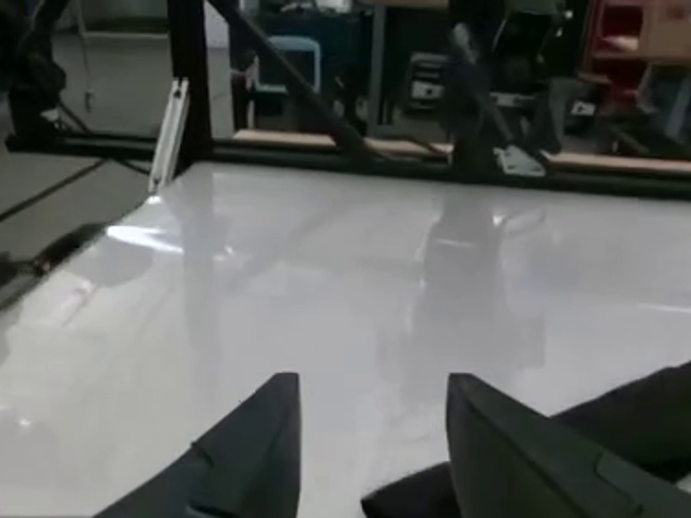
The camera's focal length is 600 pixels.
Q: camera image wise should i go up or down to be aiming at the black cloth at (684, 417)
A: Down
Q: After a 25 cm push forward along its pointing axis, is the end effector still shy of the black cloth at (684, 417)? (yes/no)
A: No
